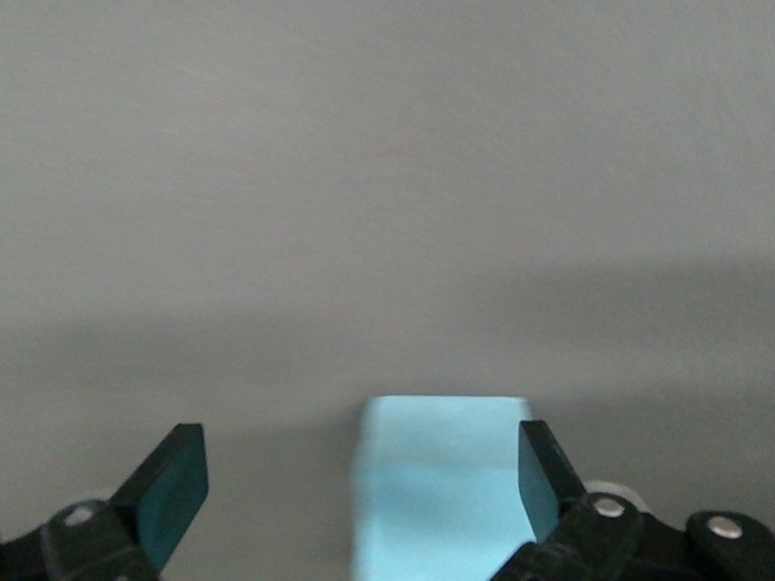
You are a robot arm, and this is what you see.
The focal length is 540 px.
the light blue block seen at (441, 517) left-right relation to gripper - Right.
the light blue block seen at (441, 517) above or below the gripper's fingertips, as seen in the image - Below.
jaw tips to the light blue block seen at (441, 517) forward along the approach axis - 4.2 cm.
